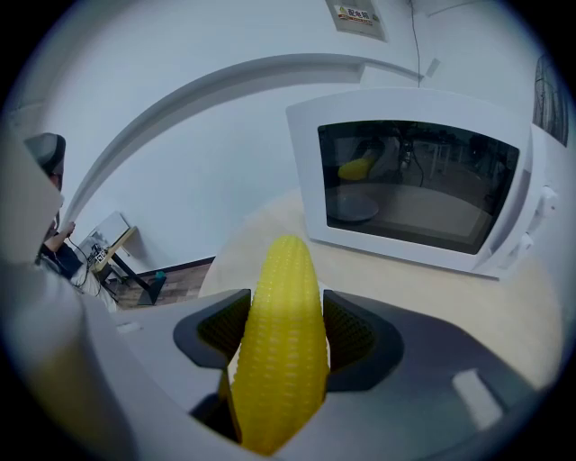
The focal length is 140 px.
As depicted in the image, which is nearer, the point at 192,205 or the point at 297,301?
the point at 297,301

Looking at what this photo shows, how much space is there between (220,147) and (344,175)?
3.230ft

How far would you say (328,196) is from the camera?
214mm

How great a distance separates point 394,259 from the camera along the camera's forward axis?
20.9 cm

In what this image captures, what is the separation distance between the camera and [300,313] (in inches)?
2.71

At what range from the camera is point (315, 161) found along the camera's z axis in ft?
0.619

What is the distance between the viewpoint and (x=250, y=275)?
260 millimetres

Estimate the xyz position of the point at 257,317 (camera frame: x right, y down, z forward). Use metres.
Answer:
(-0.018, 0.052, 0.068)

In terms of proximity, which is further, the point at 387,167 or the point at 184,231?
the point at 184,231

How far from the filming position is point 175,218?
1056 mm

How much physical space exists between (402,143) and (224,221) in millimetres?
1264

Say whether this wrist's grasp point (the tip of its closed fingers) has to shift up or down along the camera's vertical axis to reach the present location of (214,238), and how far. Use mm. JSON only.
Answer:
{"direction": "down", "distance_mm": 68}

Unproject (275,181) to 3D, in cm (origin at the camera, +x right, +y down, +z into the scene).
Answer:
(-10.0, -34.9, 103.4)

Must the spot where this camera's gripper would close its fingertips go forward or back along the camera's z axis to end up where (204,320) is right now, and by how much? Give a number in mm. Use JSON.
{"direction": "back", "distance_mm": 60}

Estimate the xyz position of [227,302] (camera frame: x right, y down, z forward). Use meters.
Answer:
(-0.033, 0.042, 0.064)

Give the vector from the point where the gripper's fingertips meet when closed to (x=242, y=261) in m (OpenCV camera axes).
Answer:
(-0.098, 0.028, 0.190)

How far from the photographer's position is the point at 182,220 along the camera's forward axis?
3.545ft

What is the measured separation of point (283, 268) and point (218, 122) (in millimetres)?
1083

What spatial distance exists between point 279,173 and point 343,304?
1.044 metres

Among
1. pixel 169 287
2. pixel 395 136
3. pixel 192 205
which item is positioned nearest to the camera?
pixel 395 136

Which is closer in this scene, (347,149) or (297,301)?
(297,301)

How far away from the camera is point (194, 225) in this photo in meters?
1.134

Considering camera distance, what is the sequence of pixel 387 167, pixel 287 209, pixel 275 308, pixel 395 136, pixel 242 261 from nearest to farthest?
pixel 275 308 → pixel 395 136 → pixel 387 167 → pixel 242 261 → pixel 287 209

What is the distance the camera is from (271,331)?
6.1 centimetres

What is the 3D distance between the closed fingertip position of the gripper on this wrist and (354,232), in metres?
0.174

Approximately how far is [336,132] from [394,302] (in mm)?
250

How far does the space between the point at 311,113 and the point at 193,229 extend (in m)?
1.393
